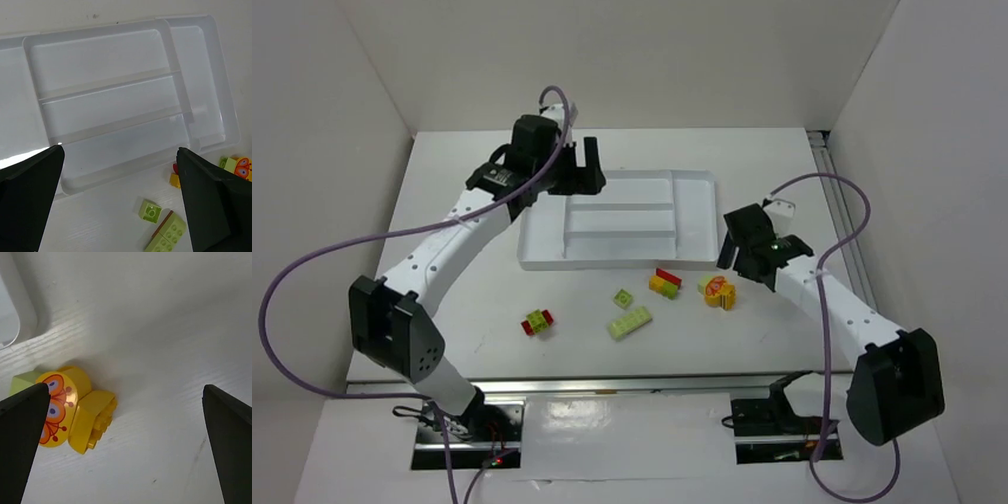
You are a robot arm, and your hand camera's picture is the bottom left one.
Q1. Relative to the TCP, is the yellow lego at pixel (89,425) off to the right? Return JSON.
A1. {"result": false}

